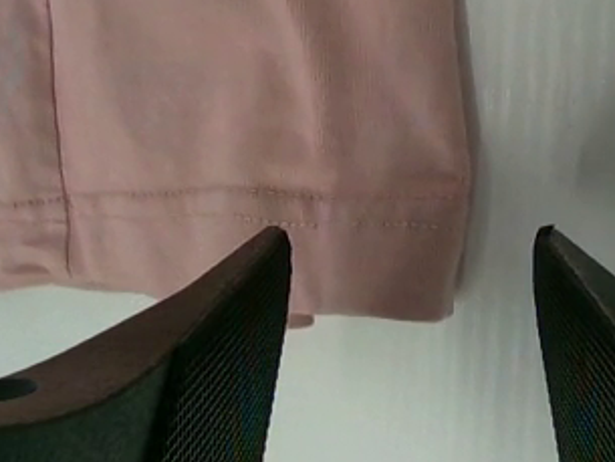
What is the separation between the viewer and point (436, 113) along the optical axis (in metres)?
0.173

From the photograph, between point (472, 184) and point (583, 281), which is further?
point (472, 184)

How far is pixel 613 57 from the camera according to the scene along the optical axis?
5.89 inches

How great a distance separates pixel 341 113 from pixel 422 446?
3.45 inches

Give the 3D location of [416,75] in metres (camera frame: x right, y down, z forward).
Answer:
(0.024, -0.035, 0.174)

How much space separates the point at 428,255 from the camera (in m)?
0.178

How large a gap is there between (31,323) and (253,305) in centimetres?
21.2

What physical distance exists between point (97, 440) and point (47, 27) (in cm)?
19.5

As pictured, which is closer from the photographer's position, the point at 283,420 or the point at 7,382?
the point at 7,382

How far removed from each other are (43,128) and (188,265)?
61 millimetres

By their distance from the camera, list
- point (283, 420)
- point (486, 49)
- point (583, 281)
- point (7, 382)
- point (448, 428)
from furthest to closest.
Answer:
point (283, 420) > point (448, 428) > point (486, 49) > point (583, 281) > point (7, 382)

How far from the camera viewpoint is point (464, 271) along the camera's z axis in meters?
0.183

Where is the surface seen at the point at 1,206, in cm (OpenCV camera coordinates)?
(-9.7, -0.9, 26.5)

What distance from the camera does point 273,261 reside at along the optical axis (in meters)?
0.132

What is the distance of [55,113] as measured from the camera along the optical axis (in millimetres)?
239

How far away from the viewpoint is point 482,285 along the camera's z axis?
181 mm

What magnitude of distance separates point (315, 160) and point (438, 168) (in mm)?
32

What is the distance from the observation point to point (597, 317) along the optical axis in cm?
9.7

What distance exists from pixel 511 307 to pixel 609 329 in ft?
0.281

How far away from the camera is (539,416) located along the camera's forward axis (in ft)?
0.592

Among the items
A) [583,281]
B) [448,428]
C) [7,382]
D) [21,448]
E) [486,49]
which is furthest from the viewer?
[448,428]

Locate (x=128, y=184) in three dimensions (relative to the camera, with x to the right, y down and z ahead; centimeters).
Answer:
(-5.1, -1.4, 23.3)

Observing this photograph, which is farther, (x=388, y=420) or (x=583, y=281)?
(x=388, y=420)
